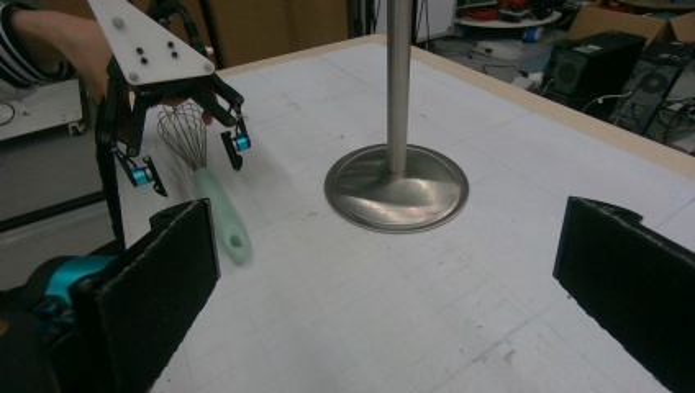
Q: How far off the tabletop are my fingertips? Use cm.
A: 15.5cm
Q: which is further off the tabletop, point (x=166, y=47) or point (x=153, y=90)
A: point (x=166, y=47)
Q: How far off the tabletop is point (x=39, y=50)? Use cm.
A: 14.6cm
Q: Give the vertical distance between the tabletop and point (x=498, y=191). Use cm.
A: 0.0cm
